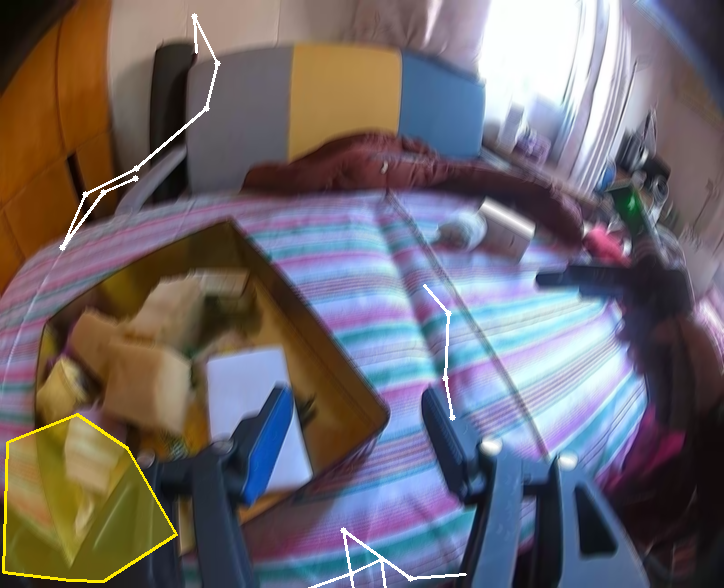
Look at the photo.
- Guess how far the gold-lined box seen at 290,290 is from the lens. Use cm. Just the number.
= 21.1
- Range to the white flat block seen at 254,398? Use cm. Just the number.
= 16.2
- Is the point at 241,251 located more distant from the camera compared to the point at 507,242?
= Nope.
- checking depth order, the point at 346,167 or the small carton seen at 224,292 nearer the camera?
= small carton seen at 224,292
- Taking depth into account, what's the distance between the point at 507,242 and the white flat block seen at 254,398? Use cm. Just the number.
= 40.2
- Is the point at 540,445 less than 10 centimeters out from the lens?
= Nope.
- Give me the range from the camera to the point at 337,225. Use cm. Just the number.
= 36.7
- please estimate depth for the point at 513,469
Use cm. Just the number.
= 6.0
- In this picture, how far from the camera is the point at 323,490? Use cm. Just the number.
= 16.3
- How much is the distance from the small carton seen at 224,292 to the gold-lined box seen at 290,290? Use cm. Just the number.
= 7.0
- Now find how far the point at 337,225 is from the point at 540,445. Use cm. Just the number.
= 35.3
